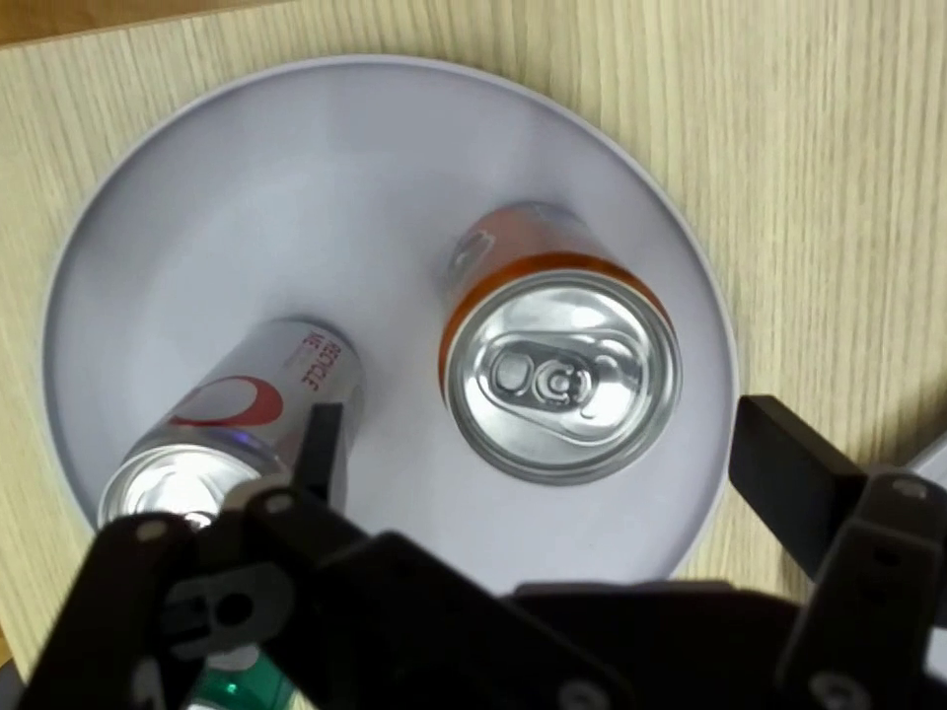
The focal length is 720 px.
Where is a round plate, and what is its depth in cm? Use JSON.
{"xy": [290, 203], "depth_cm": 26.1}
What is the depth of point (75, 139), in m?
0.263
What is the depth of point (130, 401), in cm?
29.3
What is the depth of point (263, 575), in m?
0.105
